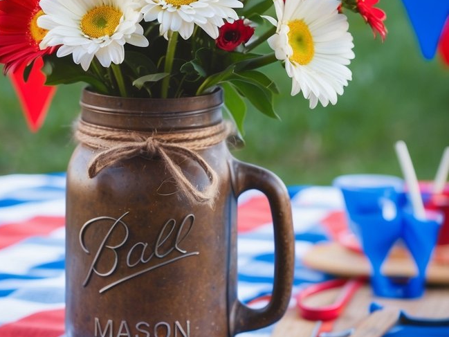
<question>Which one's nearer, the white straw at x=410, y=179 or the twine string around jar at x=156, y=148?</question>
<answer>twine string around jar</answer>
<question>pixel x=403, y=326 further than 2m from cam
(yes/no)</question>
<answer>No.</answer>
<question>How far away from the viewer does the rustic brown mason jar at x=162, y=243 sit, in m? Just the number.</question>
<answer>0.988</answer>
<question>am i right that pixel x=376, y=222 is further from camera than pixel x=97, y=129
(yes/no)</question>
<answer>Yes.</answer>
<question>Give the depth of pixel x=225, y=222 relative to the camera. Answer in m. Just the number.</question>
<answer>1.021</answer>
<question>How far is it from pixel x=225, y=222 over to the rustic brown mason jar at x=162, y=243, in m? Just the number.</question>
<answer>0.056</answer>
